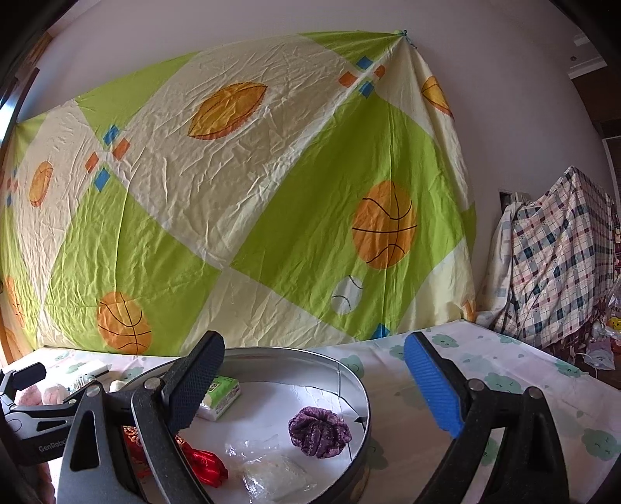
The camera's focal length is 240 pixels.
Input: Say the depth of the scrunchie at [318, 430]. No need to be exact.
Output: roughly 18 cm
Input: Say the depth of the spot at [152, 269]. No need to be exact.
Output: roughly 35 cm
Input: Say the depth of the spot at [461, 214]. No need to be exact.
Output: roughly 41 cm
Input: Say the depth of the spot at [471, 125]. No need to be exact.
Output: roughly 44 cm
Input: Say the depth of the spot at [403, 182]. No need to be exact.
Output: roughly 42 cm
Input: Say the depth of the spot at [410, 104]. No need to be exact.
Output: roughly 40 cm
